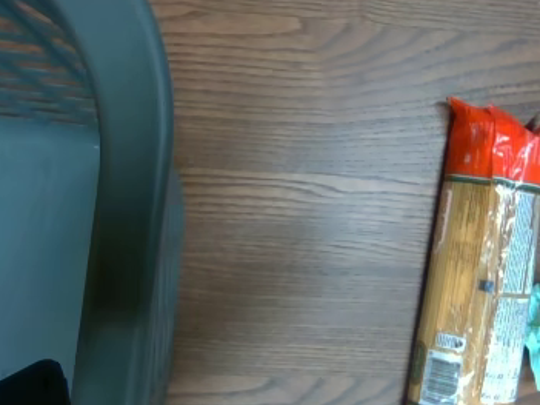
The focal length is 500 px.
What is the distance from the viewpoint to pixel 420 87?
39.4 cm

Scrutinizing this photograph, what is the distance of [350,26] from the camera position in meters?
0.40

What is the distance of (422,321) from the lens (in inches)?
15.06

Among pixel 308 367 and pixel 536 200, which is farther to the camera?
pixel 308 367

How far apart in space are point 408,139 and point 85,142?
0.811 ft

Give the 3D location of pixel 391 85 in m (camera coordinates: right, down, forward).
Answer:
(0.098, -0.094, 0.395)

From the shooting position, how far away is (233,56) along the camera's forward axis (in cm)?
39.8

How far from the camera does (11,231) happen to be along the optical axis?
38.4 centimetres

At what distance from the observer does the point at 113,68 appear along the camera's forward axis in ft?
0.44

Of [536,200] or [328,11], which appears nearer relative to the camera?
[536,200]

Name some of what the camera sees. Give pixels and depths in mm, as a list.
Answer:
- grey basket (130, 165): 135 mm
- long orange-ended pasta pack (483, 296): 355 mm

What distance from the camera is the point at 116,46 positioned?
13.3 centimetres

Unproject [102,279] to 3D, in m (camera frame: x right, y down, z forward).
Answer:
(-0.044, 0.020, 0.136)

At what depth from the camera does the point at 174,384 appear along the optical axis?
0.40 metres

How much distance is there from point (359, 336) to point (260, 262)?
0.10 metres

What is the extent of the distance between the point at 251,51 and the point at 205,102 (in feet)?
0.18

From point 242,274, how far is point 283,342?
0.06 metres

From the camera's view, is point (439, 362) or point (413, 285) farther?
point (413, 285)
